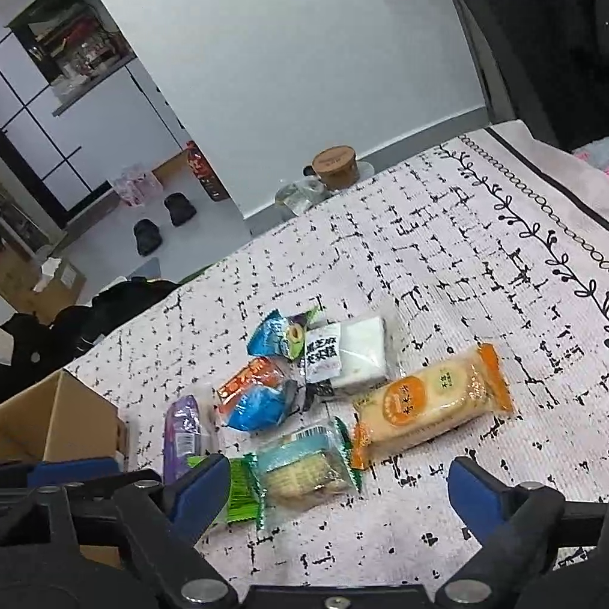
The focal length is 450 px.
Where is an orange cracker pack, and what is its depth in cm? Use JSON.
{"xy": [430, 405], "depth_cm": 25.4}
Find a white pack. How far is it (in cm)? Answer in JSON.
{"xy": [355, 351], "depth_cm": 31.1}
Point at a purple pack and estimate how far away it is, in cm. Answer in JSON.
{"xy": [184, 433], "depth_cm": 33.1}
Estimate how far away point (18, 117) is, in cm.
213.6
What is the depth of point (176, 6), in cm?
89.1
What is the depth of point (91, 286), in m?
1.874
